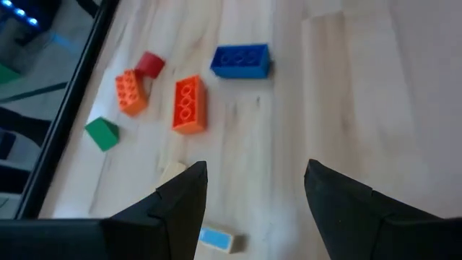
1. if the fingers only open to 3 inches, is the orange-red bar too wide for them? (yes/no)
no
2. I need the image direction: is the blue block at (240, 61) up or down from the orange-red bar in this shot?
up
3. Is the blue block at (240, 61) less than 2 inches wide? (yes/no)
yes
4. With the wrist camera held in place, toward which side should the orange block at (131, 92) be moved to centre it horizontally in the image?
right
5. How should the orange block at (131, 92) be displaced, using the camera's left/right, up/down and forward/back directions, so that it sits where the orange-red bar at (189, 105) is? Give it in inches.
right 3.5 inches; down 0.9 inches; back 2.1 inches
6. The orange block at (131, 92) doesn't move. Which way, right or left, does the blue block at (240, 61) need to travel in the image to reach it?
left
